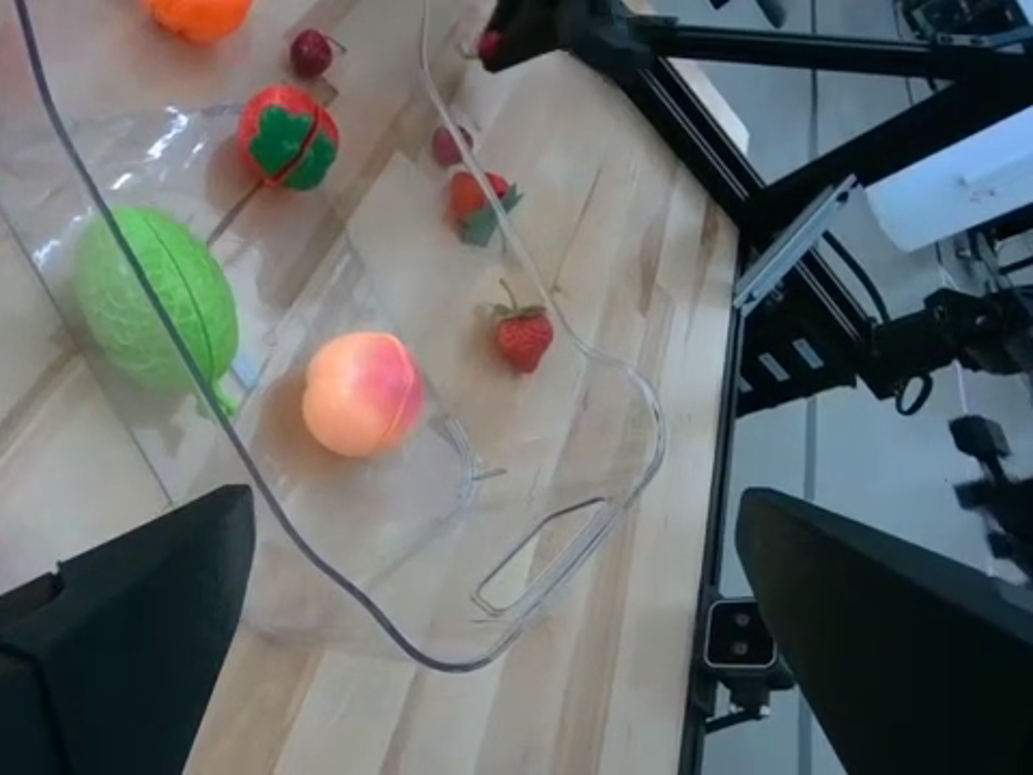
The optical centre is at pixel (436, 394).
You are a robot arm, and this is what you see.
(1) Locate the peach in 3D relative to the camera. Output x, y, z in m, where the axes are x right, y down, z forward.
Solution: (-0.030, -0.001, 0.285)
